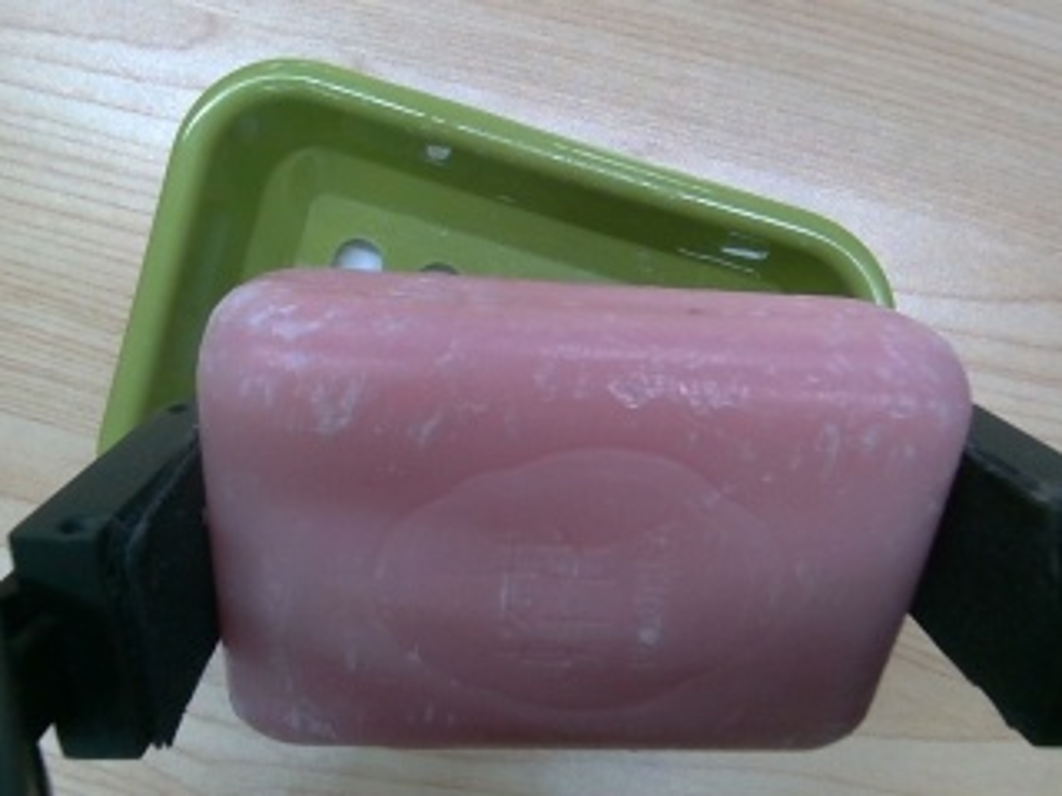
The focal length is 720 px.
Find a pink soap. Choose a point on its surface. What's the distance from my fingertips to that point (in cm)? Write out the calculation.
Where the fingertips would meet: pixel (573, 453), depth ~ 11.2 cm
Pink soap: pixel (579, 495), depth ~ 6.7 cm
Forward = object depth - fingertip depth = 6.7 - 11.2 = -4.5 cm
Right of the fingertips ~ -0.3 cm
Down from the fingertips ~ 0.1 cm
Total distance = sqrt(forward**2 + right**2 + down**2) = sqrt((-4.5)**2 + (-0.3)**2 + 0.1**2) = 4.5 cm
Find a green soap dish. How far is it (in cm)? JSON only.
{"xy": [330, 167], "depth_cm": 14.2}
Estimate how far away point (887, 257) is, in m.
0.157
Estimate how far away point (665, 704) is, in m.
0.076
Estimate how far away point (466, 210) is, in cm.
14.4
